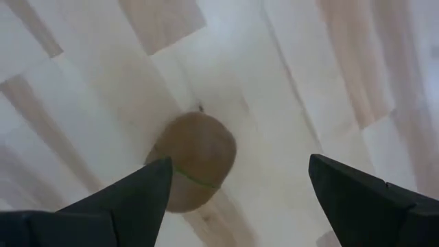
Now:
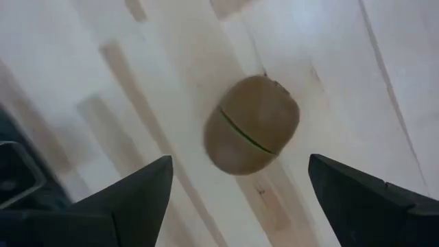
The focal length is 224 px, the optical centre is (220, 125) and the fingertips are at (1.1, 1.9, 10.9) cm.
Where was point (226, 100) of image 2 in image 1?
[164, 139]
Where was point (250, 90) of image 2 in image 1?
[187, 129]
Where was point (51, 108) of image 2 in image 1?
out of view
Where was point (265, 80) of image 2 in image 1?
[201, 116]
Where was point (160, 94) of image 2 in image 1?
[85, 135]
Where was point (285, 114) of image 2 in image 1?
[223, 150]
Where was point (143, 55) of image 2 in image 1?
[60, 93]
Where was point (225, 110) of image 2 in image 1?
[164, 151]
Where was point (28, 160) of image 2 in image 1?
out of view
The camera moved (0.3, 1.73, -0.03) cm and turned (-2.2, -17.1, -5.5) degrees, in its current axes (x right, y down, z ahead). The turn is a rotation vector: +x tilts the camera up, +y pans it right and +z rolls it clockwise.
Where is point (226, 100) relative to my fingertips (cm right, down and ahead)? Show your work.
Same point in image 1: (164, 139)
Lens distortion: small
With the camera's turn undone = (164, 139) rotated by (2.2, 17.1, 5.5) degrees = (231, 128)
Shift in y = 128 - 100 = 28 px
Pixels from centre = 128 - 125 = 3 px
Depth = (focal length * move down - pixels from centre * move ahead) / shift = (224 * 1.73 - 3 * (-0.03)) / 28 = (387.52 - (-0.09)) / 28 = 387.61 / 28 = 13.8 cm
Right of the camera = (x - centre x) * depth / focal length = (226 - 220) * 13.8 / 224 = 0.4 cm
Down from the camera = (y - centre y) * depth / focal length = (100 - 125) * 13.8 / 224 = -1.5 cm
From the fingertips = (right, down, depth) - fingertips = (0.4, -1.5, 13.8) - (1.1, 1.9, 10.9) = (-0.7, -3.4, 2.9) cm
Would the fingertips close on that exact spot? no
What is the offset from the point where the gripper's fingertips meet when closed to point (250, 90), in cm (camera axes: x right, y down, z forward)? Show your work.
Same point in image 1: (187, 129)
Lens distortion: small
With the camera's turn undone = (187, 129) rotated by (2.2, 17.1, 5.5) degrees = (254, 120)
Shift in y = 120 - 90 = 30 px
Pixels from centre = 120 - 125 = -5 px
Depth = (focal length * move down - pixels from centre * move ahead) / shift = (224 * 1.73 - (-5) * (-0.03)) / 30 = (387.52 - 0.15) / 30 = 387.37 / 30 = 12.9 cm
Right of the camera = (x - centre x) * depth / focal length = (250 - 220) * 12.9 / 224 = 1.7 cm
Down from the camera = (y - centre y) * depth / focal length = (90 - 125) * 12.9 / 224 = -2.0 cm
From the fingertips = (right, down, depth) - fingertips = (1.7, -2.0, 12.9) - (1.1, 1.9, 10.9) = (0.6, -3.9, 2.0) cm
Would the fingertips close on that exact spot? no
